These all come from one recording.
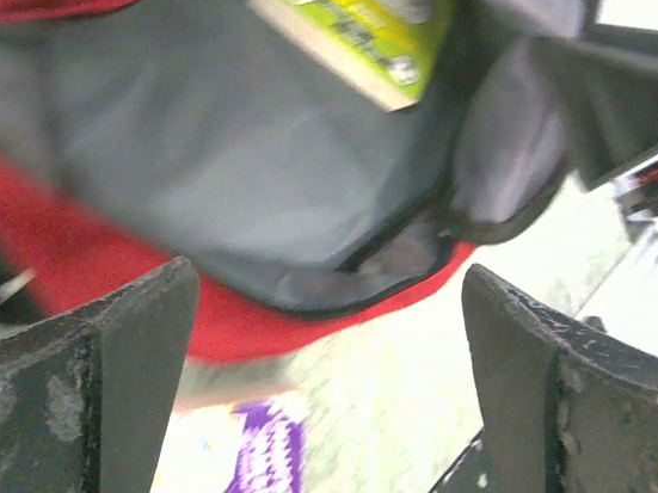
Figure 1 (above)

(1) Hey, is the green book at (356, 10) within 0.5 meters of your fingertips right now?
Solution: Yep.
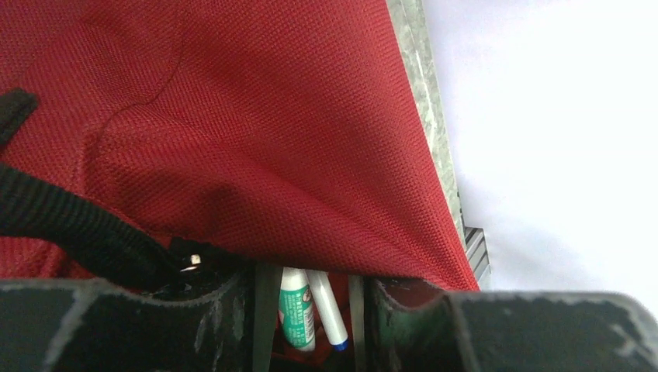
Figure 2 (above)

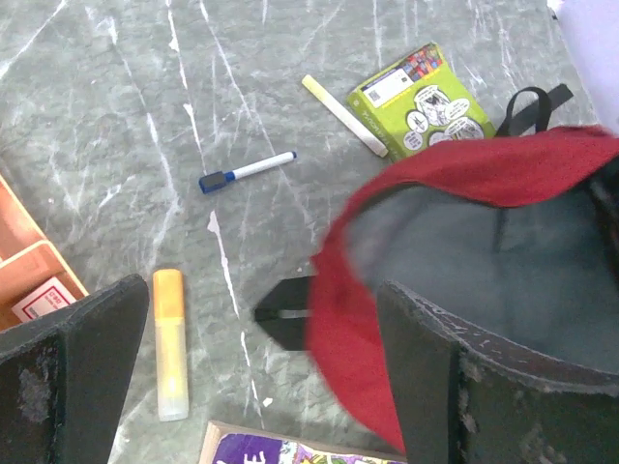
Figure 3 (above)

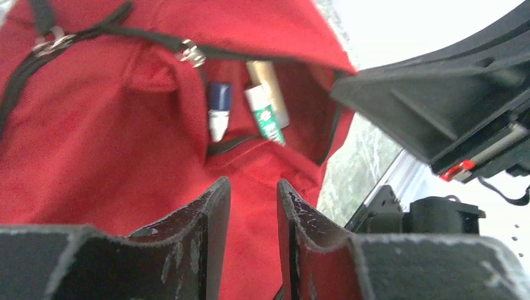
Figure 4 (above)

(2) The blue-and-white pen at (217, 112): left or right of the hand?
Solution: left
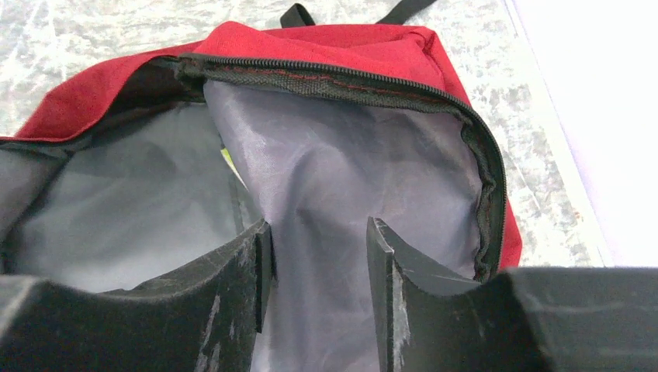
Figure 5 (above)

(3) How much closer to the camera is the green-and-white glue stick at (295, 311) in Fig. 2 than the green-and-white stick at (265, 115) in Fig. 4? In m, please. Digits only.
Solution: 0.085
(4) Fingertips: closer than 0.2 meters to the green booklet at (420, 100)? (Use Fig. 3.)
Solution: Nope.
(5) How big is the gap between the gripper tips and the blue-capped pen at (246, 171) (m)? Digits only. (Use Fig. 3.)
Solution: 0.267
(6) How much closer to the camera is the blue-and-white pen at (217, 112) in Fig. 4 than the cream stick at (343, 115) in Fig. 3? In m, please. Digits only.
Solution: 0.220
